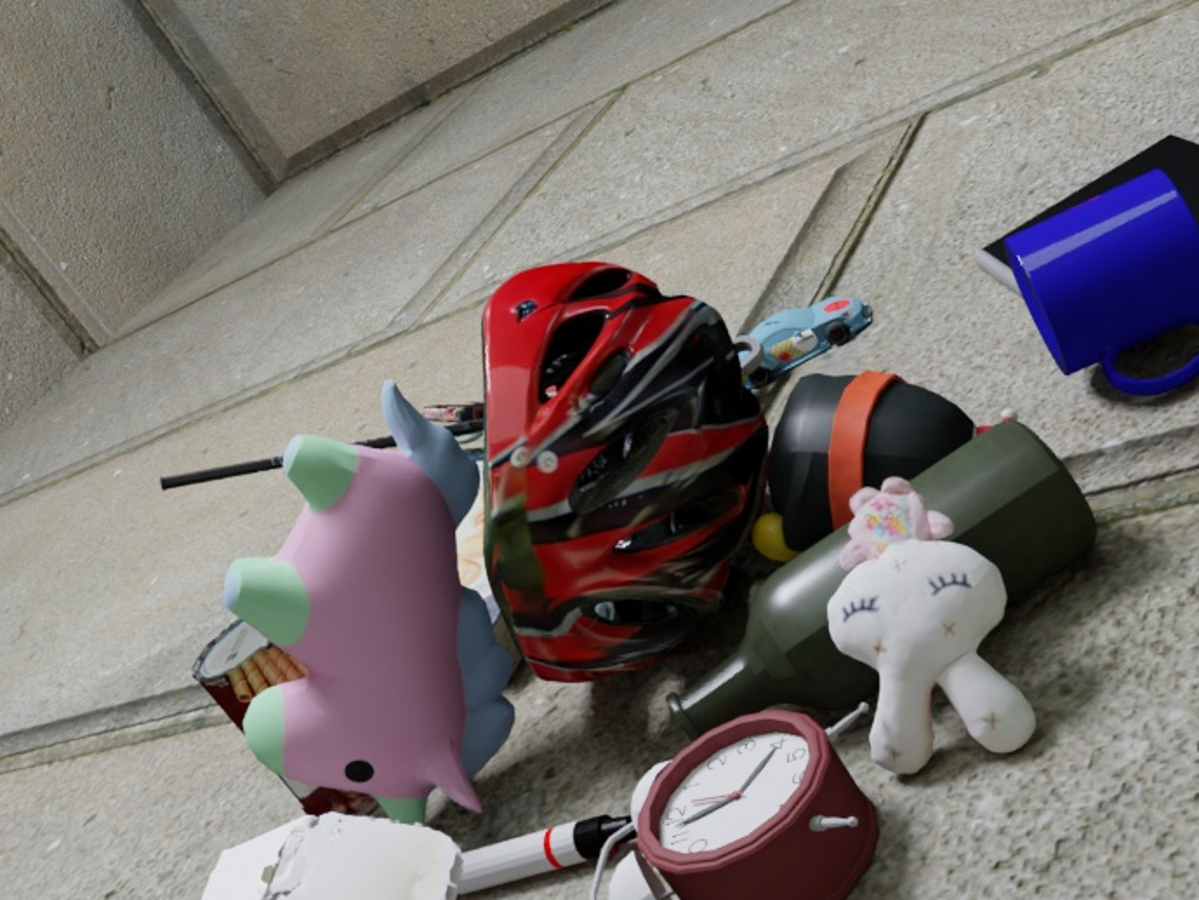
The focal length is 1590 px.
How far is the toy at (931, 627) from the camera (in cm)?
67.3
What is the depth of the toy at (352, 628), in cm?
84.4
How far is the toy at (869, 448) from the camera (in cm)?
80.7
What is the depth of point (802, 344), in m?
1.101
